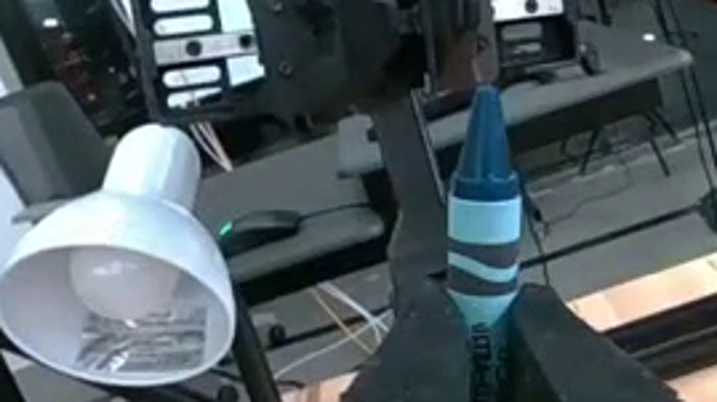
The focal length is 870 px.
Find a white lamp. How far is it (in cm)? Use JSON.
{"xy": [115, 307], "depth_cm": 49.9}
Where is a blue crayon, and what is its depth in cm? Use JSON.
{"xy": [483, 286], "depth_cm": 9.8}
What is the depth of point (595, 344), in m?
0.086
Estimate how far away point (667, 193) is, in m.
3.214
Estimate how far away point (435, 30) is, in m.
0.316
